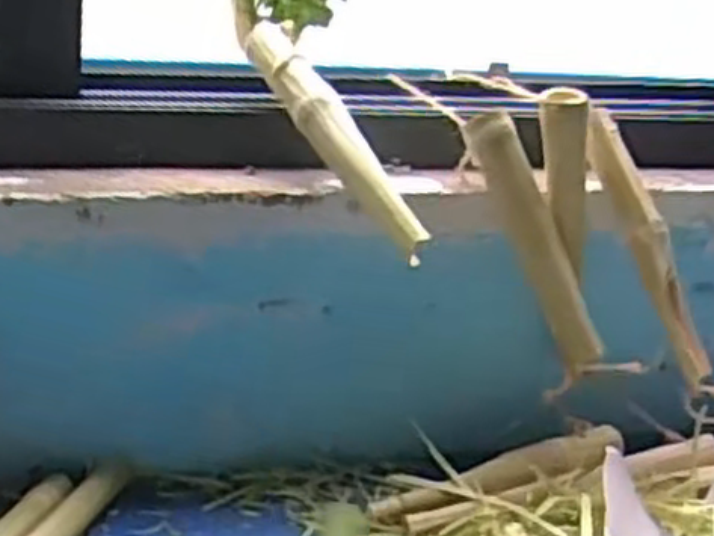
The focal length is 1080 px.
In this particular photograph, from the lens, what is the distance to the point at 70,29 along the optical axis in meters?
0.644

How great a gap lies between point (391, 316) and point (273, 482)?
127 millimetres

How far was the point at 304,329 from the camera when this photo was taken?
66.4cm

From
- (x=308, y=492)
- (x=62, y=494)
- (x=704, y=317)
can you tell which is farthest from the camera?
(x=704, y=317)

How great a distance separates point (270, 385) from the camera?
68.2 centimetres

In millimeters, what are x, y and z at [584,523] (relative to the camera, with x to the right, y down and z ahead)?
(129, 145, 616)

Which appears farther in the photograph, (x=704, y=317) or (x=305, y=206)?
(x=704, y=317)

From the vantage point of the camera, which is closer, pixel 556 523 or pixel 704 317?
pixel 556 523

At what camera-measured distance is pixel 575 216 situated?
667 mm

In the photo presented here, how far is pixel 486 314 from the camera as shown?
27.20 inches

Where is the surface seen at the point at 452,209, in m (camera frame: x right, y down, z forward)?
(0.059, -0.037, 0.674)

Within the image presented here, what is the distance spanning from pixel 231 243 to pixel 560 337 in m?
0.208

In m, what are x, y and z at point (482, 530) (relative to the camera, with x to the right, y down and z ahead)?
(0.072, 0.152, 0.626)

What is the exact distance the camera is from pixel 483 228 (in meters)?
0.678

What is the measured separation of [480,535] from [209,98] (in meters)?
0.314

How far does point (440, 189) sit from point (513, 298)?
87 mm

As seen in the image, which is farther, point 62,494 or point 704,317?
point 704,317

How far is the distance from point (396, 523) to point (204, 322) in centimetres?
16.5

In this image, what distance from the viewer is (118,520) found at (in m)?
0.613

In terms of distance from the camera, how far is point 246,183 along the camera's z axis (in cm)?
62.5

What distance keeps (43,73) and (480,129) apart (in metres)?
0.268

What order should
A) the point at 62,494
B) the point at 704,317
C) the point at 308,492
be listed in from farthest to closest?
the point at 704,317 → the point at 308,492 → the point at 62,494

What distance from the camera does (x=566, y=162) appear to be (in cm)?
65.5
